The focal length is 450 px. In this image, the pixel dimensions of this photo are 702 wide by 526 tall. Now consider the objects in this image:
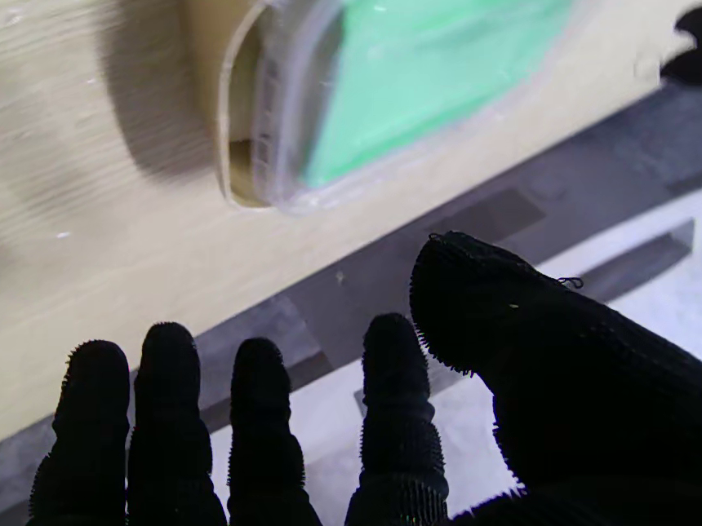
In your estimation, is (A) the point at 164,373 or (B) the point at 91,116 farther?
(B) the point at 91,116

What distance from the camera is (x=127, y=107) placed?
16.9 centimetres

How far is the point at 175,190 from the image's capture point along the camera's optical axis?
22.8 centimetres

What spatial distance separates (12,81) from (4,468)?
0.384 m

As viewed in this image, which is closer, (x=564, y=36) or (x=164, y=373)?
(x=164, y=373)

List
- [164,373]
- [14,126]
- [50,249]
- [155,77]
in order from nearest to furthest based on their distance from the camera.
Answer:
1. [164,373]
2. [14,126]
3. [155,77]
4. [50,249]

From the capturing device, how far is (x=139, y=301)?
30.2cm

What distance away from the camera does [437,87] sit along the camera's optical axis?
0.209m

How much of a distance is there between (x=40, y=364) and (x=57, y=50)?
0.251 meters

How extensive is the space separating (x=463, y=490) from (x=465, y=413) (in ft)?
0.210

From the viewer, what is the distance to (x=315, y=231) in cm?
38.1

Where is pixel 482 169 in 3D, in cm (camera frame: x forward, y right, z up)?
(50.1, 13.8, 9.9)

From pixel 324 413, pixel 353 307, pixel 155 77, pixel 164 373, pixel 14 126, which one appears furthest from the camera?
pixel 353 307

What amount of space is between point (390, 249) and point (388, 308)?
0.226 ft

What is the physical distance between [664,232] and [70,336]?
1.937ft

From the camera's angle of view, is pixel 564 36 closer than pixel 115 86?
No

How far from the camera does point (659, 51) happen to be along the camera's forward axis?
51.1cm

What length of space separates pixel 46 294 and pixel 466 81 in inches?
9.83

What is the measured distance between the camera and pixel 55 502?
0.265 ft

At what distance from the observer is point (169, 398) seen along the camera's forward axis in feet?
0.349

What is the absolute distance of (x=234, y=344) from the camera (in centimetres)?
42.8

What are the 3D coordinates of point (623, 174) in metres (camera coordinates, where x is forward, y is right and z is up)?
(0.562, 0.311, 0.102)

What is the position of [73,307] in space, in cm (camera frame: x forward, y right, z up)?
(25.9, -17.3, -2.8)
